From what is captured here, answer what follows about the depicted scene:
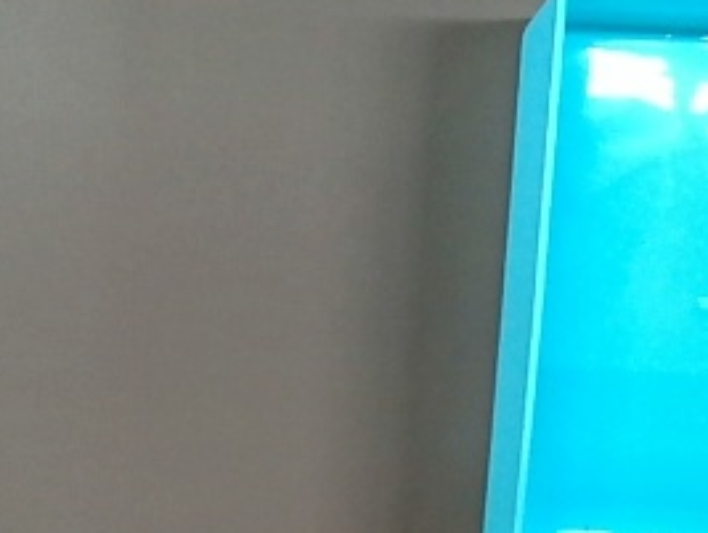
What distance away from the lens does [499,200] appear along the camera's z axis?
22.85 inches

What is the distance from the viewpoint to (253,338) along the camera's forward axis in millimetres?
572

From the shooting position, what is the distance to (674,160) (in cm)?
58.9

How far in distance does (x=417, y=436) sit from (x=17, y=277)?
24.2 centimetres

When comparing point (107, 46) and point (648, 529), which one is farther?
point (648, 529)

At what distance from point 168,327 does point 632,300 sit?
25.9 centimetres

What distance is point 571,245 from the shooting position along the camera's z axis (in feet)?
1.921

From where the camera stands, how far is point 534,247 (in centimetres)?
49.7

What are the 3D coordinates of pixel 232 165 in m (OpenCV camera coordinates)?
(-0.068, -0.054, 0.566)

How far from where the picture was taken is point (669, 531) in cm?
60.1

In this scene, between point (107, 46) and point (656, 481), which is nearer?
point (107, 46)

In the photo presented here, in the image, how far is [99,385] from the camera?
565 mm

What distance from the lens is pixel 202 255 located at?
1.859ft

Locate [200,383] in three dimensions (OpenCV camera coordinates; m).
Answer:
(-0.087, 0.066, 0.570)

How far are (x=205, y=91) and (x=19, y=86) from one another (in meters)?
0.101

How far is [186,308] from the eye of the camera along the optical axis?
22.33 inches

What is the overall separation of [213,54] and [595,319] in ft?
0.842

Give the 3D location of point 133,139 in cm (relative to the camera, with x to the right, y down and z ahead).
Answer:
(-12.1, -6.9, 56.0)

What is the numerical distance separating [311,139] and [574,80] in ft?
0.477

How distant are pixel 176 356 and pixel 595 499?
0.831ft
